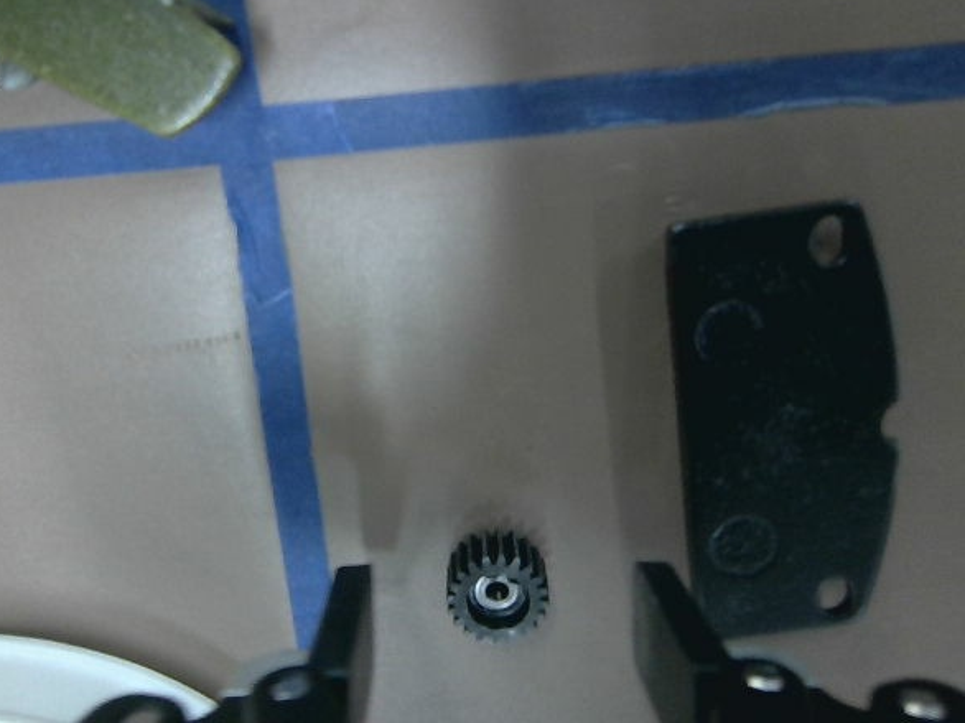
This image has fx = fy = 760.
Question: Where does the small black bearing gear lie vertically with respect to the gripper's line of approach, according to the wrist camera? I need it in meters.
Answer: Should be 0.004 metres up.

